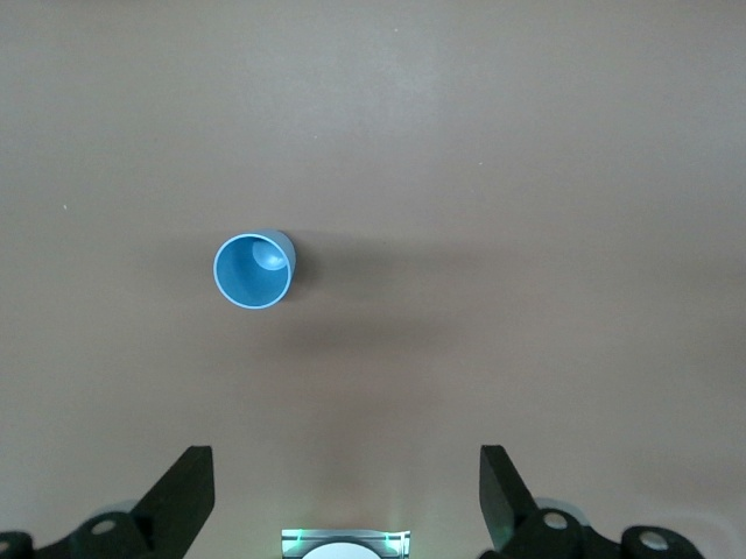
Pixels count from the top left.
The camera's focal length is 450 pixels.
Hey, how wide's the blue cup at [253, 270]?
8.4 cm

